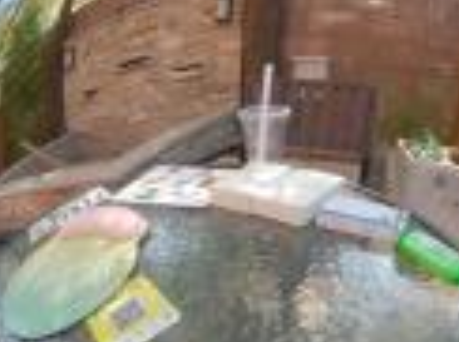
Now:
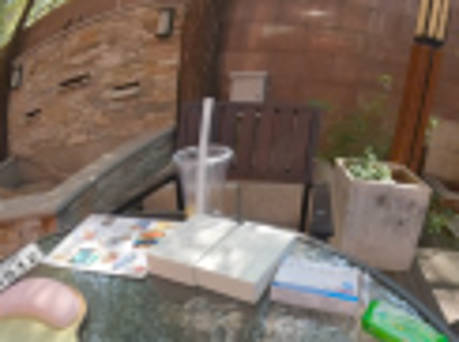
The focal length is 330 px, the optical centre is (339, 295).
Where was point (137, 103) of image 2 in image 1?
[200, 84]
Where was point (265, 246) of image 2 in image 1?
[315, 184]
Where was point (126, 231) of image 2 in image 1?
[191, 176]
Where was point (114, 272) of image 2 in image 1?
[178, 204]
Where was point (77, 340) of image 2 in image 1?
[136, 249]
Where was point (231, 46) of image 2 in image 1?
[292, 32]
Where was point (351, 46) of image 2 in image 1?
[412, 34]
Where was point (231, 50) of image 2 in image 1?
[293, 36]
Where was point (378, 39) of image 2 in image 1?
[437, 28]
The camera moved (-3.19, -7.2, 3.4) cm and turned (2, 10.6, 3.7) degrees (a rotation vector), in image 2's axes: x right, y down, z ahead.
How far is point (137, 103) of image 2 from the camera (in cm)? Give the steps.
Same point in image 1: (200, 84)
Lens distortion: too large to triangulate
Estimated depth ≈ 224.3 cm
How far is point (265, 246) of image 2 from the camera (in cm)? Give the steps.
Same point in image 1: (315, 184)
Lens distortion: too large to triangulate
Estimated depth ≈ 39.4 cm
